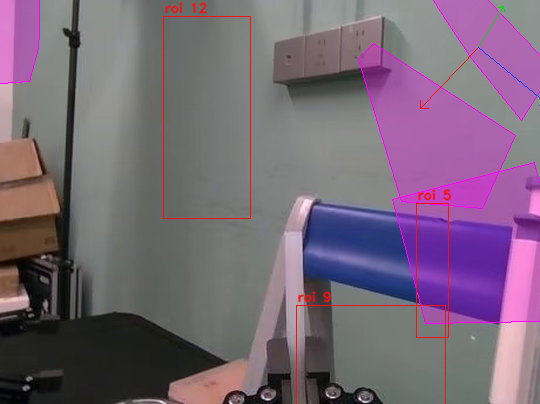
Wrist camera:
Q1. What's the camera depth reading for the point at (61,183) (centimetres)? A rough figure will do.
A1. 202

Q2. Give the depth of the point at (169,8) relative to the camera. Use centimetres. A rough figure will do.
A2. 134

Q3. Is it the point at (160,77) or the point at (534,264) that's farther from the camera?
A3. point at (160,77)

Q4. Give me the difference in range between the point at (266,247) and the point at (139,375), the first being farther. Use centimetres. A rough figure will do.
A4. 40

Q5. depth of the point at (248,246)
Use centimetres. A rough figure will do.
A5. 109

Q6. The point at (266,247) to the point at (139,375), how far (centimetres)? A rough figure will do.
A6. 46

